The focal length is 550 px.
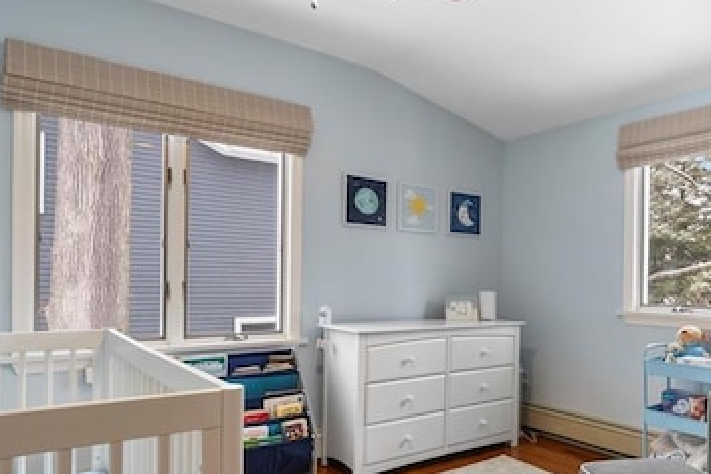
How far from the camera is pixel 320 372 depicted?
126 inches

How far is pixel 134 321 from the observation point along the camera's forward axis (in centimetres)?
286

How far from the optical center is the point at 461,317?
3.54 m

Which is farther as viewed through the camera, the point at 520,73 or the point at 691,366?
the point at 520,73

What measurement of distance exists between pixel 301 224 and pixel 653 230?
2093 millimetres

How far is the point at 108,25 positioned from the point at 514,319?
9.54ft

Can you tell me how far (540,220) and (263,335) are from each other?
2.02 m

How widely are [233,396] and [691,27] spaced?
2.60 m

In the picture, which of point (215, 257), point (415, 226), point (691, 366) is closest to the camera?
point (691, 366)

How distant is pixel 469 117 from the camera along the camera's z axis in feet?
12.7

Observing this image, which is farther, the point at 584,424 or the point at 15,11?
the point at 584,424

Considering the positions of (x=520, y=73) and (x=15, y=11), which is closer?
(x=15, y=11)

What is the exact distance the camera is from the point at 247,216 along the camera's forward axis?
3.18 meters

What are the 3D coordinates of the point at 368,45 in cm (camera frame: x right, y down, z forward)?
(11, -105, 320)

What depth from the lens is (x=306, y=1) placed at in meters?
2.79

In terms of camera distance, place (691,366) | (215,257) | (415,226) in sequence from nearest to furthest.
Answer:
(691,366) < (215,257) < (415,226)

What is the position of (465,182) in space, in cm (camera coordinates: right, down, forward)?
(81, -38, 387)

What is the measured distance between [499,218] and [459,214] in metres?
0.43

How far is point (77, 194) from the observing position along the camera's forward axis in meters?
2.79

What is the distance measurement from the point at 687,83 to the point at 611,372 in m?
1.73

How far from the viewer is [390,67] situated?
346 centimetres

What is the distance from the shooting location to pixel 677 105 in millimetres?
2946

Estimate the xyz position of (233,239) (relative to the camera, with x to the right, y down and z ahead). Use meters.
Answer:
(-0.62, 0.03, 3.12)
